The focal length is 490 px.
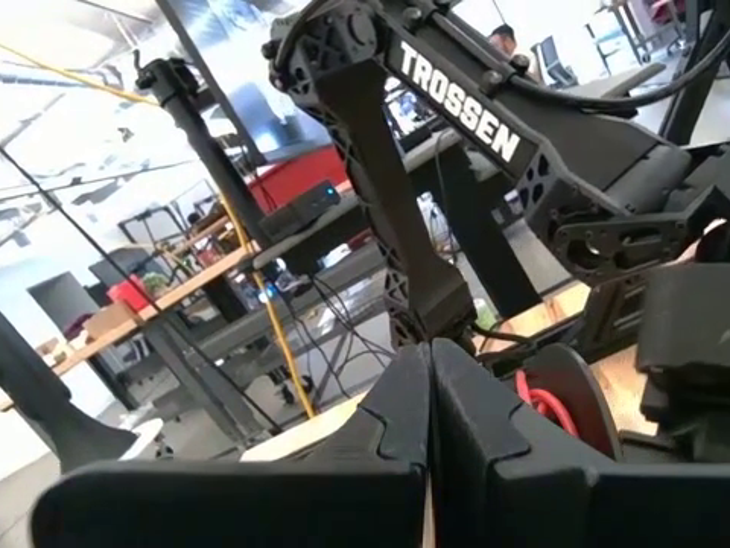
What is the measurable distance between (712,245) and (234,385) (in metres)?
2.671

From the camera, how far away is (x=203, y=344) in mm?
2514

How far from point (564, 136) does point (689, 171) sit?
62 mm

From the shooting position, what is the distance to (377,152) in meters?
0.407

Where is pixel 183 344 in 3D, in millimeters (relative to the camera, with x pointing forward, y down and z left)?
(2557, 364, 930)

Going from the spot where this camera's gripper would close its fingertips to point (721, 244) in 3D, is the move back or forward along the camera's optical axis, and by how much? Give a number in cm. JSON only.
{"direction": "forward", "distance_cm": 9.3}

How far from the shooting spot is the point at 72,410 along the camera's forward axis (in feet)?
5.489

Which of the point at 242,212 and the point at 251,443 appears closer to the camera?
the point at 242,212

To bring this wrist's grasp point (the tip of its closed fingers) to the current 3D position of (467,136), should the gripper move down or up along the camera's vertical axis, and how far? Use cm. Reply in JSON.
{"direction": "up", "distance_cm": 9.8}

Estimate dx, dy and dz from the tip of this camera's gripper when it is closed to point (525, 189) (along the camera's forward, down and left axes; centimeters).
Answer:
(15.2, -6.5, -7.2)

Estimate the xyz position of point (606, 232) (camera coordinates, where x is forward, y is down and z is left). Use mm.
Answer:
(225, -20, -113)

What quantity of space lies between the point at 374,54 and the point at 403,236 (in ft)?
0.580

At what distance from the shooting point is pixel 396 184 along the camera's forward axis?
426 mm

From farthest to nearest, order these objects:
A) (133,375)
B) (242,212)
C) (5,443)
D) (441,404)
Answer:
1. (5,443)
2. (133,375)
3. (242,212)
4. (441,404)

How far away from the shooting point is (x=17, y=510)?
152.70 inches

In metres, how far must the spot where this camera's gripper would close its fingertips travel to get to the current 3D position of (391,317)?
0.377

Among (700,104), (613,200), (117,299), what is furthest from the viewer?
(117,299)

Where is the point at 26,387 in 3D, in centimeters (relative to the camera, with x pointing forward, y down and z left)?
(162.2, 36.8, 109.6)

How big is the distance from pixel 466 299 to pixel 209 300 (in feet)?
8.649

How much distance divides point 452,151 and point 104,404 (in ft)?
11.751

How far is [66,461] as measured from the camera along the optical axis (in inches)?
65.14

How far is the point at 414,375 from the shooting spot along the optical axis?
0.272ft

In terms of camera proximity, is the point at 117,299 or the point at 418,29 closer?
the point at 418,29

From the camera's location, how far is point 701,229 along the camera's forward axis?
0.201 metres

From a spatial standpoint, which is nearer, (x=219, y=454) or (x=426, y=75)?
(x=426, y=75)

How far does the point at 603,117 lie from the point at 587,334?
11.34 inches

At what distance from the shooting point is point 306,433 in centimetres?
70.1
